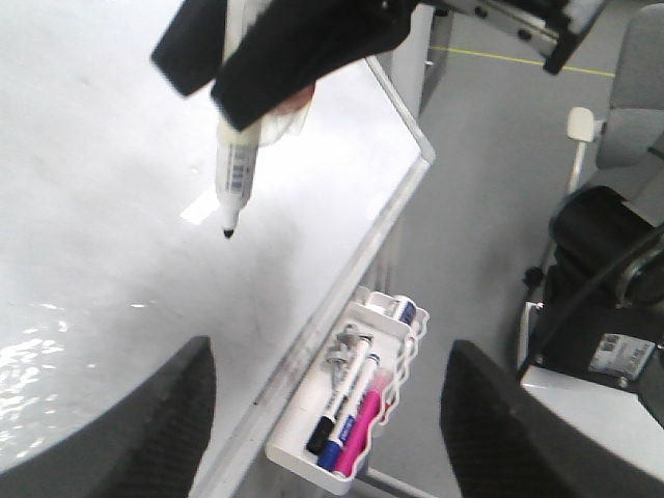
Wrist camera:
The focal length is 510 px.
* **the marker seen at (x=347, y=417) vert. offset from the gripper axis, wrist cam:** Down 27.2 centimeters
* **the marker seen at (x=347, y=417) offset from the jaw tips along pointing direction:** 30.1 centimeters
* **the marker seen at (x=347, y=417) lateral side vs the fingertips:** Right
